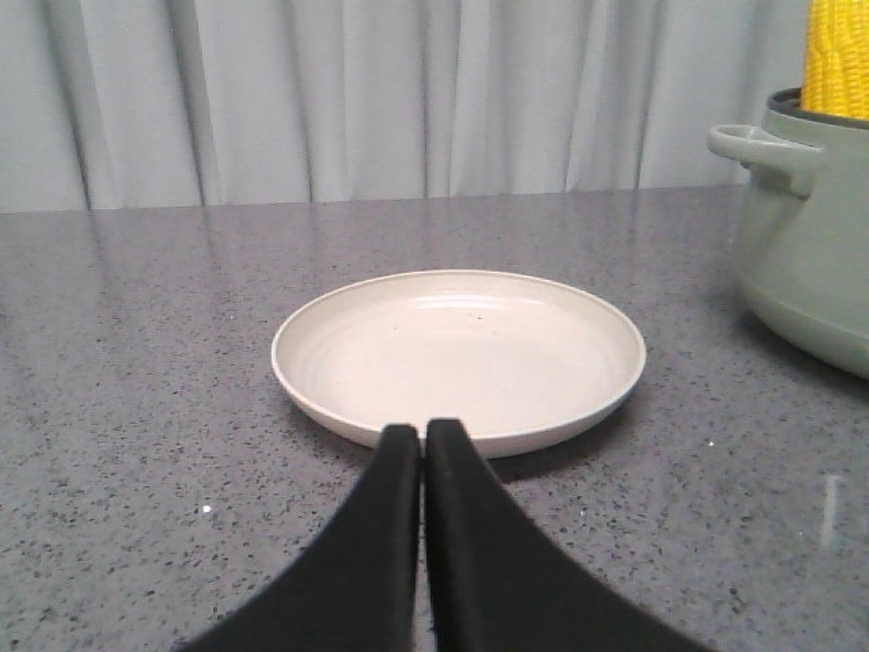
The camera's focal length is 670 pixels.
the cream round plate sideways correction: 2.6 inches right.
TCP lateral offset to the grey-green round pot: 7.8 inches right.
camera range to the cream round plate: 15.0 inches.
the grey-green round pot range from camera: 13.5 inches.
